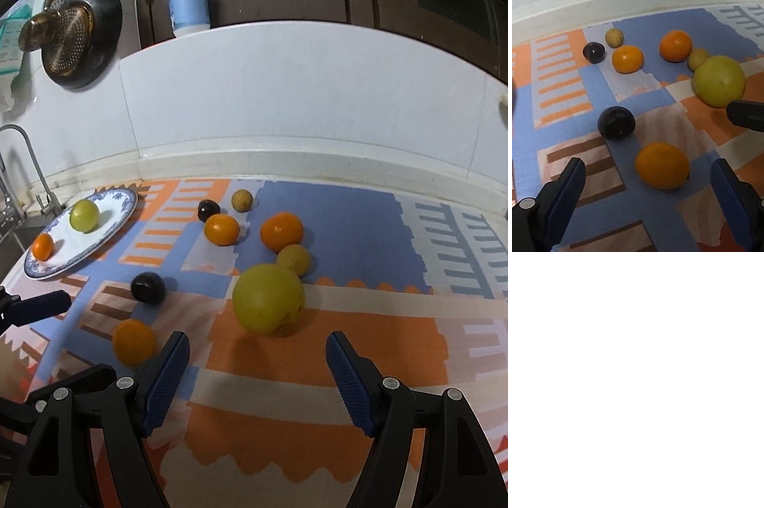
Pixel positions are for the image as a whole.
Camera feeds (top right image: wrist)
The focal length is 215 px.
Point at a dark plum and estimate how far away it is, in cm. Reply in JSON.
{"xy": [616, 122], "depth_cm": 16.6}
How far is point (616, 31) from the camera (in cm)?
27.7
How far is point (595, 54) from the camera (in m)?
0.250
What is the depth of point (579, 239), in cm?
11.9
